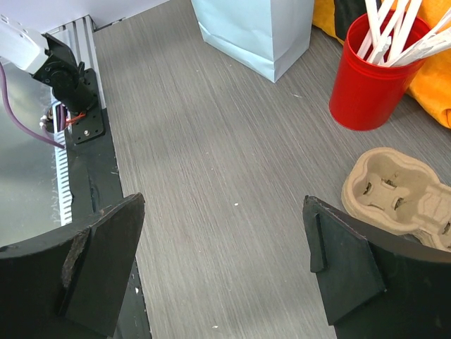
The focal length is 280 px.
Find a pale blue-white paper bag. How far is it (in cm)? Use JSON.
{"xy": [263, 33], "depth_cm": 45.7}
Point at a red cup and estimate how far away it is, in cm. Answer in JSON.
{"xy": [368, 91], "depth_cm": 39.1}
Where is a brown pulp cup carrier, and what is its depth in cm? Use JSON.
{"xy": [392, 192], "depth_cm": 40.2}
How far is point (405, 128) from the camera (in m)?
0.47
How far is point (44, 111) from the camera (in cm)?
63.4
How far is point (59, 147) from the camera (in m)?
0.58
